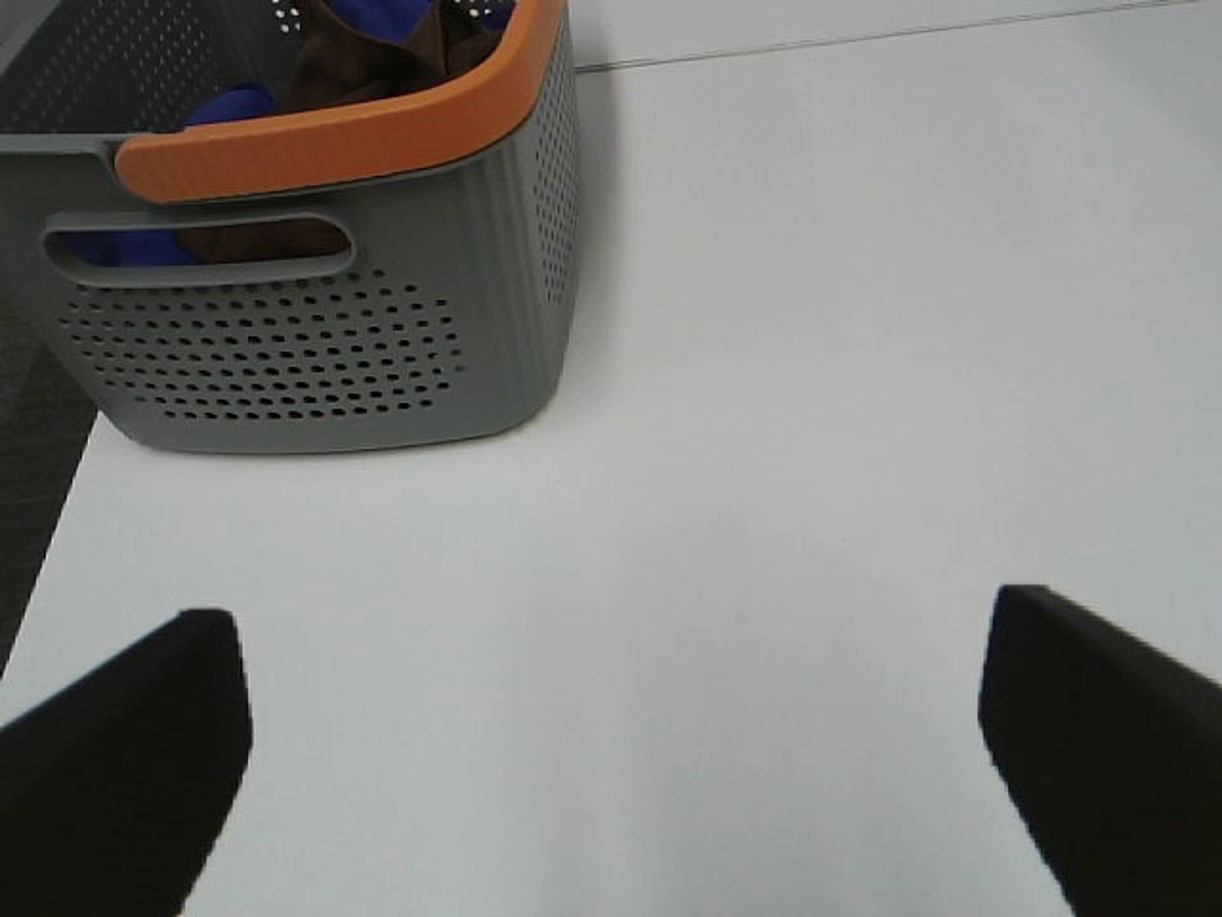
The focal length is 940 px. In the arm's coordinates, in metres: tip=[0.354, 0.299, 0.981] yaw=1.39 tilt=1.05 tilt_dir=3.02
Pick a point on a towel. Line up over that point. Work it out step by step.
Towel: pixel (361, 62)
Going straight down, the gripper lands: below the picture
Gap right in the picture: about -0.133 m
Gap up in the picture: about 0.381 m
Picture right, in the arm's axes = (cos(yaw), sin(yaw)) = (cos(1.39), sin(1.39)) = (0.180, 0.984)
Picture up, in the arm's axes = (-sin(yaw), cos(yaw)) = (-0.984, 0.180)
Move = gap right * picture right + gap up * picture up = -0.133 * (0.180, 0.984) + 0.381 * (-0.984, 0.180) = (-0.399, -0.062) m
New position = tip + move = (0.354, 0.299) + (-0.399, -0.062) = (-0.045, 0.237) m
Length of the move = sqrt((-0.399)^2 + (-0.062)^2) = 0.404 m
Lined up to begin with (within 0.02 m)? 0.404 >= 0.02, so no
